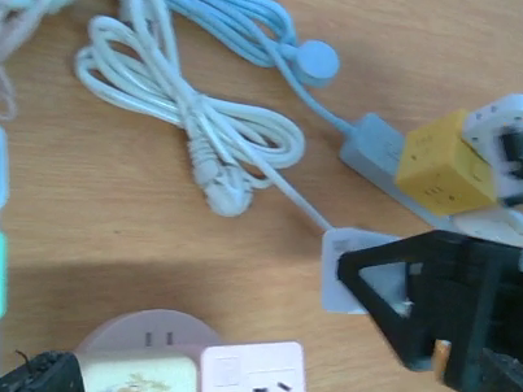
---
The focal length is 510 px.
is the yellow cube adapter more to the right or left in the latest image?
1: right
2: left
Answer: 1
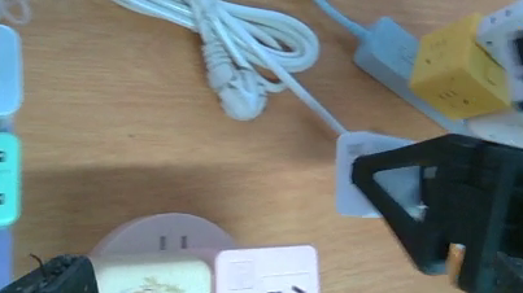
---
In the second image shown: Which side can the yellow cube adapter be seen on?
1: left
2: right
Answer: 2
